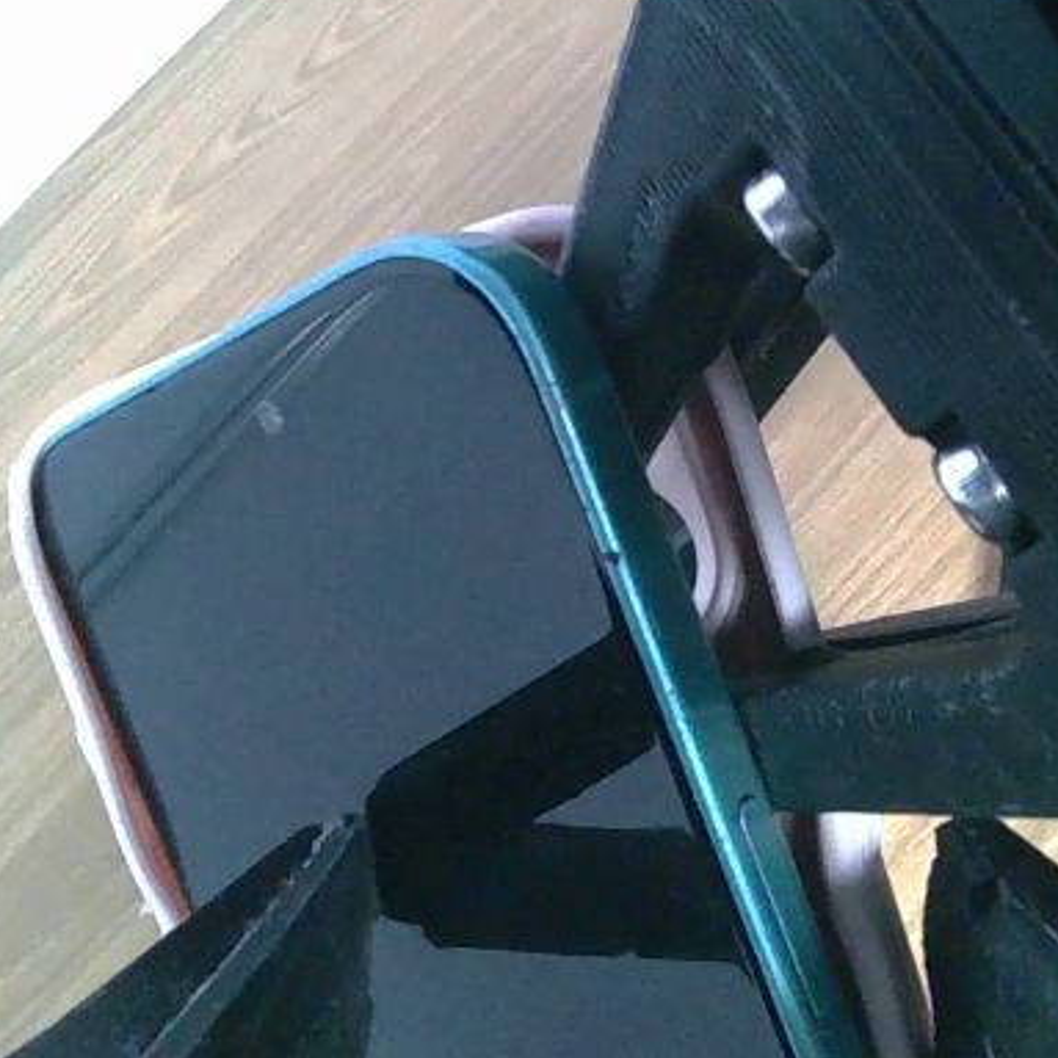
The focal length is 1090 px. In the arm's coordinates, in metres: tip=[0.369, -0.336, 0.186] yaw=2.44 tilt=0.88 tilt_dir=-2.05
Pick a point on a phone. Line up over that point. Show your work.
Phone: pixel (404, 426)
Where the gripper would land: (645, 889)
Gap right in the image ~ -0.009 m
Gap up in the image ~ 0.031 m
Image right, in the arm's axes = (cos(yaw), sin(yaw)) = (cos(2.44), sin(2.44)) = (-0.764, 0.645)
Image up, in the arm's axes = (-sin(yaw), cos(yaw)) = (-0.645, -0.764)
Move = gap right * image right + gap up * image up = -0.009 * (-0.764, 0.645) + 0.031 * (-0.645, -0.764) = (-0.013, -0.029) m
Target = tip + move = (0.369, -0.336) + (-0.013, -0.029) = (0.356, -0.365) m
Distance to move = sqrt((-0.013)**2 + (-0.029)**2) = 0.032 m
Lined up before moving (within 0.02 m)? 0.032 >= 0.02, so no
